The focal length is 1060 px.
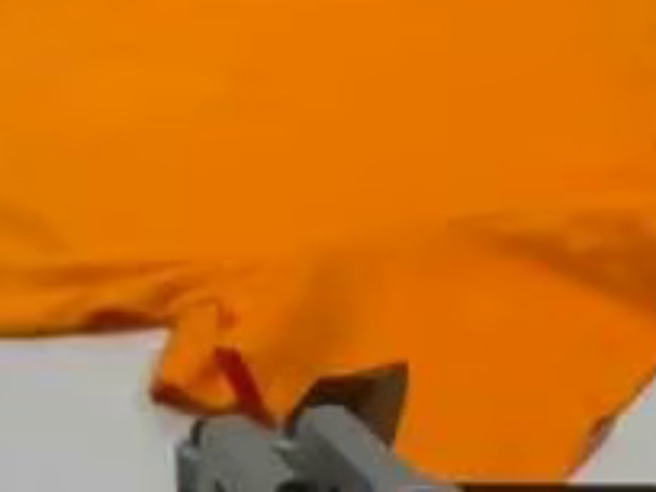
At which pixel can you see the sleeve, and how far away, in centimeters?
(455, 329), 32.8 centimeters

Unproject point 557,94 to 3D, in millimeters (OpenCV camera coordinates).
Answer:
(105, -69, 471)

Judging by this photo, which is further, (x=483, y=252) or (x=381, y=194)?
(x=381, y=194)

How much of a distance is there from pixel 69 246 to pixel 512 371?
17.5 cm

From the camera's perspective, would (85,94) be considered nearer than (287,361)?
No

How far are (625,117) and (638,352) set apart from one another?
0.537ft

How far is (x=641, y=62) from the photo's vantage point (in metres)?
0.489

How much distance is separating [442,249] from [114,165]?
0.529 feet

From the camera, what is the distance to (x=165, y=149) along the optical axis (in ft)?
1.525

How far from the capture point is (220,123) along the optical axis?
48.3 centimetres

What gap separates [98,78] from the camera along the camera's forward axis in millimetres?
541

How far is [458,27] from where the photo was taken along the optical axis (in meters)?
0.557

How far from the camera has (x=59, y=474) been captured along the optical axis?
307 millimetres

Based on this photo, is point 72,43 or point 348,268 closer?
point 348,268

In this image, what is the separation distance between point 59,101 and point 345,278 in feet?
0.750

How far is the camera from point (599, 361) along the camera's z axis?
307 millimetres

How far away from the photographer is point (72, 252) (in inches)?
15.64

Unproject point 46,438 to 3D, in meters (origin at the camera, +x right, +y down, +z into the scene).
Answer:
(-0.074, 0.052, 0.319)
